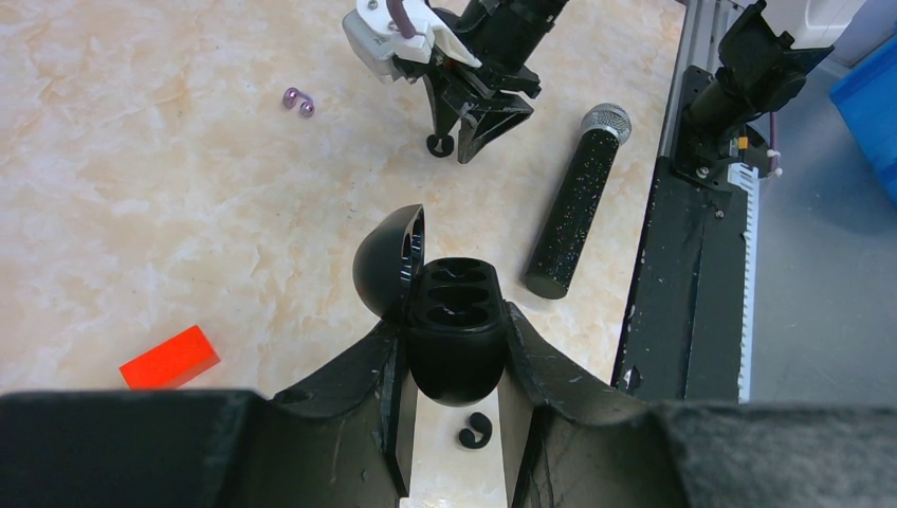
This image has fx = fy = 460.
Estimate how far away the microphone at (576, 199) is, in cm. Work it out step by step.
Real size ≈ 3.7 cm
Endpoints: (558, 192), (595, 207)
Apparent size = √((595 - 558)² + (207 - 192)²) = 40 px
Depth = focal length · real size / apparent size = 460 · 3.7 / 40 = 42.5 cm
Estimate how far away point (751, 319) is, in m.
0.455
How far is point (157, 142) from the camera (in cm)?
38.0
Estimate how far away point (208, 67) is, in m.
0.425
